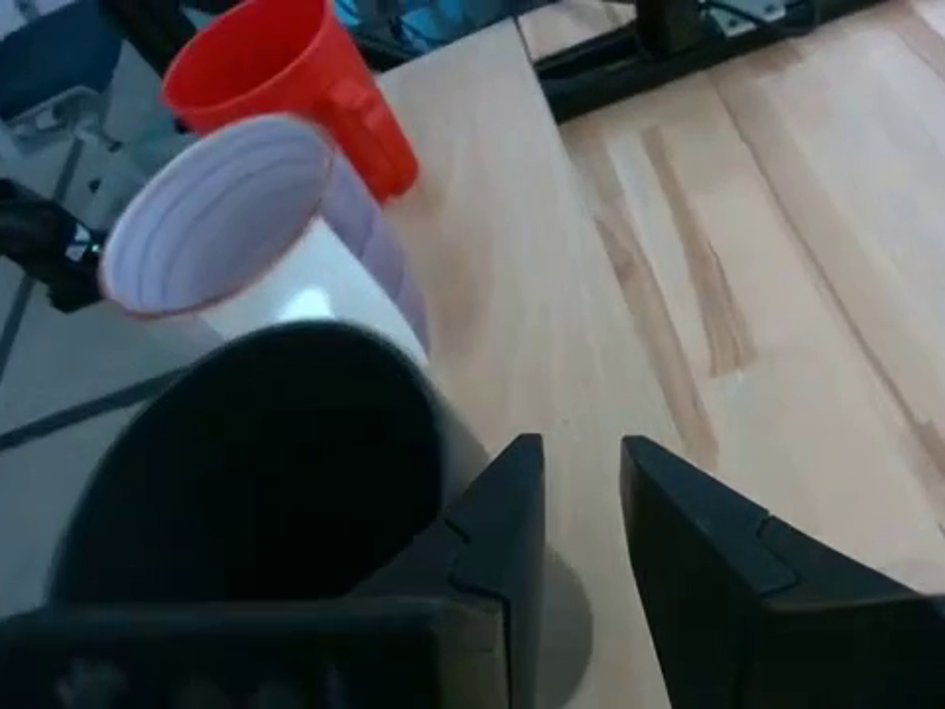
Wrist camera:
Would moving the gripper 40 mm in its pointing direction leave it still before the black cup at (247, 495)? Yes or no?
No.
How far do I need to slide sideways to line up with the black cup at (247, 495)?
Left: 75 mm.
